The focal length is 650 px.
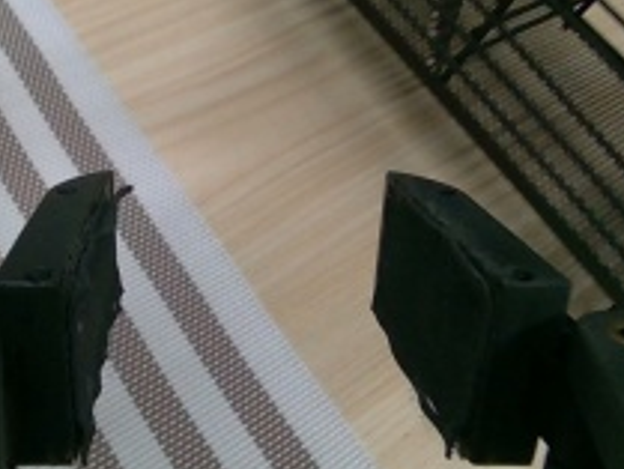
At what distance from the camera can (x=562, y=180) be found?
24.4 cm

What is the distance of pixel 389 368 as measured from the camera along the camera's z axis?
0.680 feet

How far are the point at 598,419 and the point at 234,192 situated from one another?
15.8cm

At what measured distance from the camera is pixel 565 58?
0.968ft

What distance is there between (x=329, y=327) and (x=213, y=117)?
82 millimetres

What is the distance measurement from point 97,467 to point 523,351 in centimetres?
12.7

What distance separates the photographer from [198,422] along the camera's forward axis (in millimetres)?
181

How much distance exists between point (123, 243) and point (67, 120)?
48mm

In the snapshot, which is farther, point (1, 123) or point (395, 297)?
point (1, 123)

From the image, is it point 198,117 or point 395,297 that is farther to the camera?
point 198,117

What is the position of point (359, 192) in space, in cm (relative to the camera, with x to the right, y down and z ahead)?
(1.6, -1.5, 23.1)

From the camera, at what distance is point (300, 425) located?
0.19m

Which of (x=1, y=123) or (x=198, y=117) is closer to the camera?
(x=1, y=123)

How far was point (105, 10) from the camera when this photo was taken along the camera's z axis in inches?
9.06

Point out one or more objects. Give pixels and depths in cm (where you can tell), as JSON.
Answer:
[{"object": "mat", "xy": [162, 342], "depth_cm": 18.6}, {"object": "caddy", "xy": [532, 91]}]

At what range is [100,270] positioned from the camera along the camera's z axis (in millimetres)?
89

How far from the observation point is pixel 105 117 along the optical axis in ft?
0.69

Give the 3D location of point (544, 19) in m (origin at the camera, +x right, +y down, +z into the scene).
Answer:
(0.100, -0.095, 0.300)
